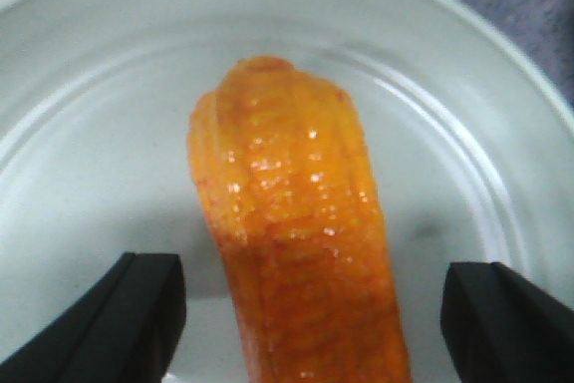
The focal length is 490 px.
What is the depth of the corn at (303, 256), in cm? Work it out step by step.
True size: about 3.6 cm
Edges: (228, 274), (385, 237)
Size in pixels = sqrt((385 - 228)^2 + (274 - 237)^2) = 161 px
Depth = focal length * true size / size in pixels = 490 * 3.6 / 161 = 11.0 cm
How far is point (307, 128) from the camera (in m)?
0.10
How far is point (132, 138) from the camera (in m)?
0.14
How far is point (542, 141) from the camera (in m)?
0.14
